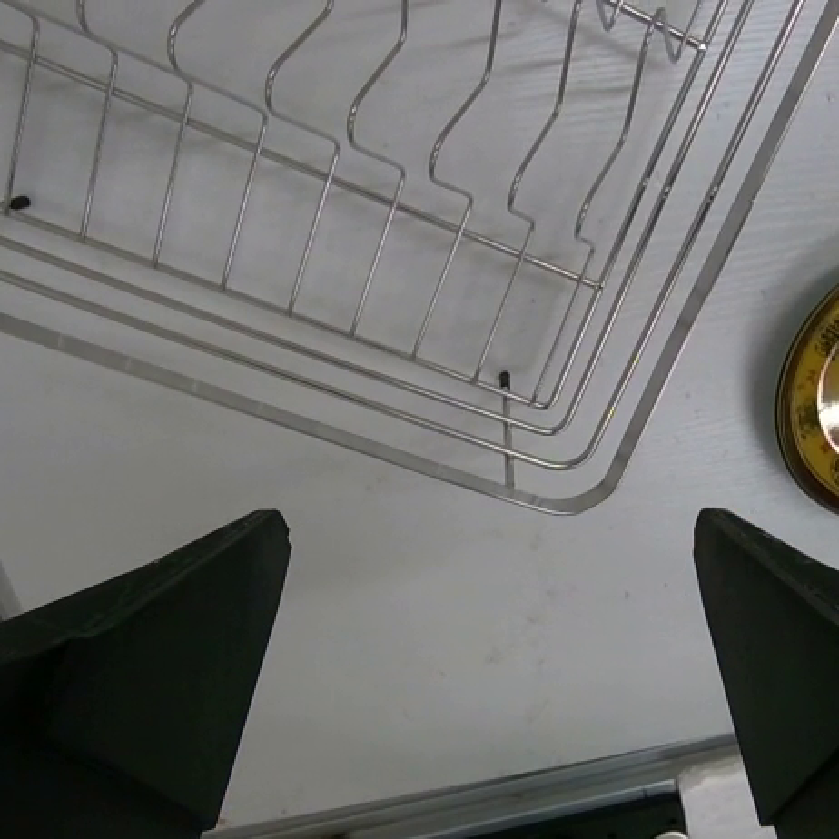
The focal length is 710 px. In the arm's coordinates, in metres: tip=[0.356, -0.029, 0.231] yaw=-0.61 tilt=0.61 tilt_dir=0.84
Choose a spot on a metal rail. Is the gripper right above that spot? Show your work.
Metal rail: at (473, 809)
Where the gripper would land: (465, 355)
Error right in the picture ~ -0.003 m
Error up in the picture ~ -0.300 m
Picture right, in the arm's axes = (cos(yaw), sin(yaw)) = (cos(-0.61), sin(-0.61)) = (0.820, -0.573)
Picture up, in the arm's axes = (-sin(yaw), cos(yaw)) = (0.573, 0.820)
Move = error right * picture right + error up * picture up = -0.003 * (0.820, -0.573) + (-0.300) * (0.573, 0.820) = (-0.174, -0.244) m
Target = tip + move = (0.356, -0.029) + (-0.174, -0.244) = (0.182, -0.273) m
Length of the move = sqrt((-0.174)**2 + (-0.244)**2) = 0.300 m
Lined up (within 0.02 m)? 0.300 >= 0.02, so no
